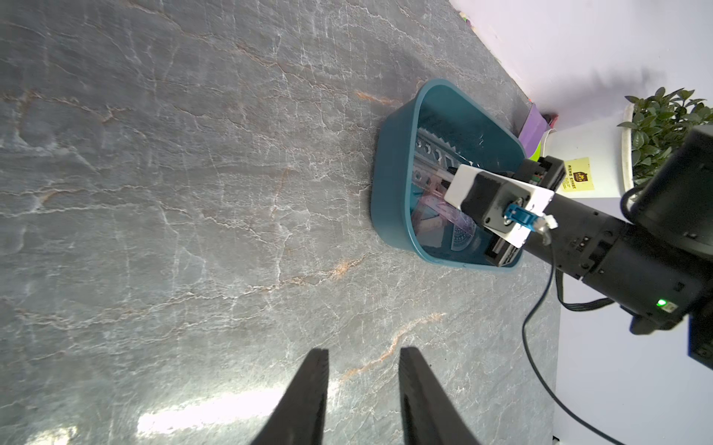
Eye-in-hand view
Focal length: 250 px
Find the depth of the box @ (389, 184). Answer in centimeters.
Roughly 22.9 centimeters.
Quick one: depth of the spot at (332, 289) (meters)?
Roughly 0.239 meters.
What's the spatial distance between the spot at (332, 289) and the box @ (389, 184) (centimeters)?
Roughly 10.6 centimeters.
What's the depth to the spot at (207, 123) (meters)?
Roughly 0.178 meters.
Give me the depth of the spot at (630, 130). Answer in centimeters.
Roughly 40.6 centimeters.
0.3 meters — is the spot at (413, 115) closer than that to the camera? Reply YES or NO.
YES.
